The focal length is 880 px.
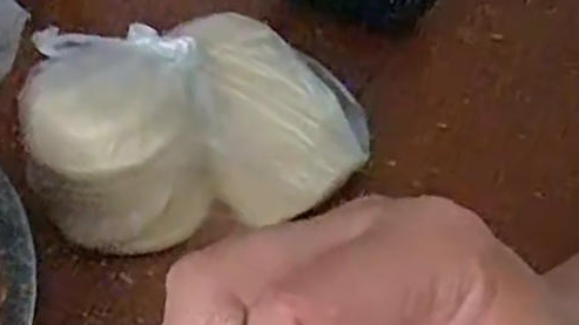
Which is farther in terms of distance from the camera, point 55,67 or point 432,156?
point 432,156

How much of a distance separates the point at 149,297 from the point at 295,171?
0.282 feet

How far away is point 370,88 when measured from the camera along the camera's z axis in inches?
23.69

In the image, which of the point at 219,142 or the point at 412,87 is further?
the point at 412,87

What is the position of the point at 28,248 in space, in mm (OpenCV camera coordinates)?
(-85, 28, 279)

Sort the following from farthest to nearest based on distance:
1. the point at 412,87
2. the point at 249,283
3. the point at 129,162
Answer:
the point at 412,87 > the point at 129,162 > the point at 249,283

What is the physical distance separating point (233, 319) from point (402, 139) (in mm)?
445

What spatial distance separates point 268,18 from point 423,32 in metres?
0.102

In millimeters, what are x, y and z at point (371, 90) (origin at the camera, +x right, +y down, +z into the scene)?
(55, -48, 602)

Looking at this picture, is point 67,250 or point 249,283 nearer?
point 249,283

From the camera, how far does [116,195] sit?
365mm

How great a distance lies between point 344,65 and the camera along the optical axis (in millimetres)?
604

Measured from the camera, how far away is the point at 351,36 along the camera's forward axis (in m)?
0.585

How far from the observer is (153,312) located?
14.14 inches

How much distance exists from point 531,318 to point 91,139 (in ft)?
0.706

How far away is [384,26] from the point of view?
580 millimetres

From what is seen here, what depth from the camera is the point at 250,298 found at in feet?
0.599

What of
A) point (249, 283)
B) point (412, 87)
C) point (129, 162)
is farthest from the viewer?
point (412, 87)

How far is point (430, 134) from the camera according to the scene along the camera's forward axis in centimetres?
61.1

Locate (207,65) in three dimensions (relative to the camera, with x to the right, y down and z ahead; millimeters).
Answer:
(-38, -45, 402)

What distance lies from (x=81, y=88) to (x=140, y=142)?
3.9 centimetres

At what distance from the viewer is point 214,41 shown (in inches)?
16.32

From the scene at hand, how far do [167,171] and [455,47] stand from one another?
0.274 metres
